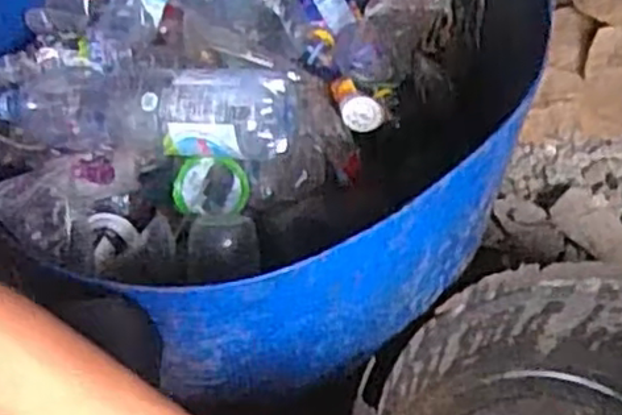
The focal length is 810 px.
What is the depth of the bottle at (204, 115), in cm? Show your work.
Endpoints: (132, 114), (295, 114)
Physical size ~ 15.8 cm
Apparent size = 295 - 132 = 163 px
Distance = focal length * physical size / apparent size = 810 * 15.8 / 163 = 78.5 cm
